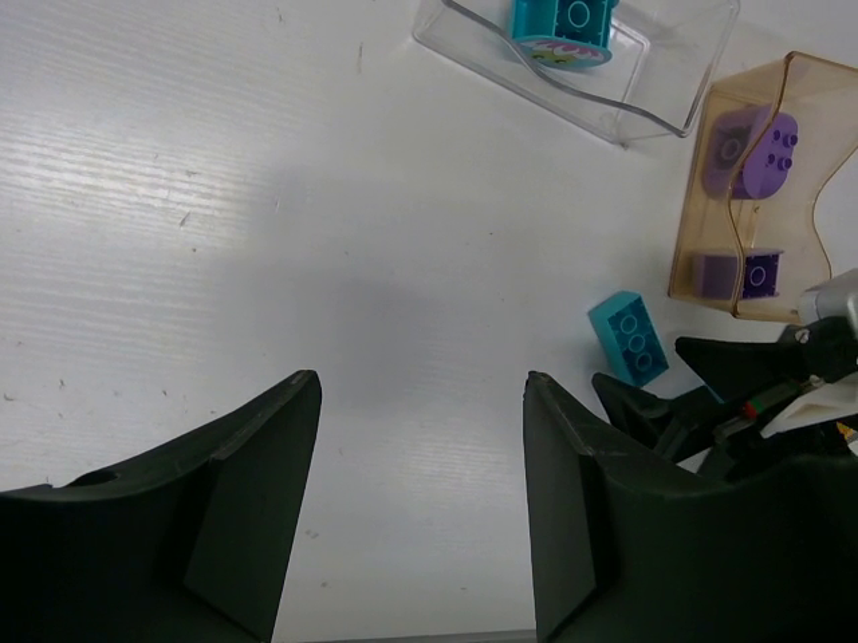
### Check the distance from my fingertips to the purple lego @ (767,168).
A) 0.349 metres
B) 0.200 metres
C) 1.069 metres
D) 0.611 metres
A

